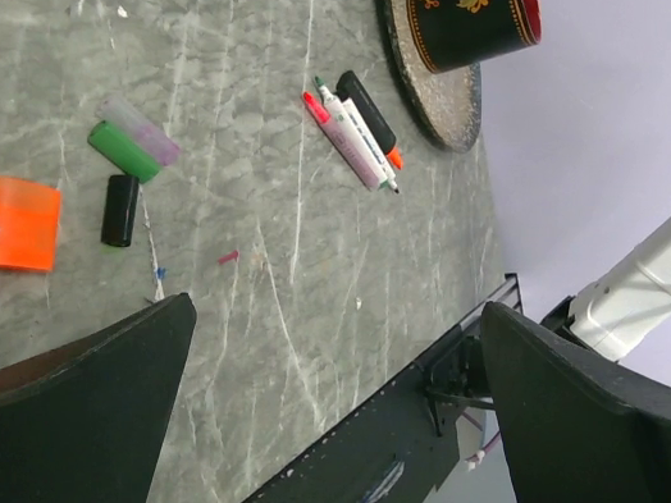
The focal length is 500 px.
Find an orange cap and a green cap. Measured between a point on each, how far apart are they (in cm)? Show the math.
Orange cap: at (17, 209), depth ~ 17.4 cm
Green cap: at (108, 138), depth ~ 21.4 cm
Gap in the image plane ~ 3.6 cm
Depth gap = 21.4 - 17.4 = 4.0 cm
Distance = sqrt(gap in the image plane**2 + depth gap**2) = sqrt(3.6**2 + 4.0**2) = 5.4 cm
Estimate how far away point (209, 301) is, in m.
0.26
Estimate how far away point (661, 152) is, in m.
0.67
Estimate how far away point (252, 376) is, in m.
0.28
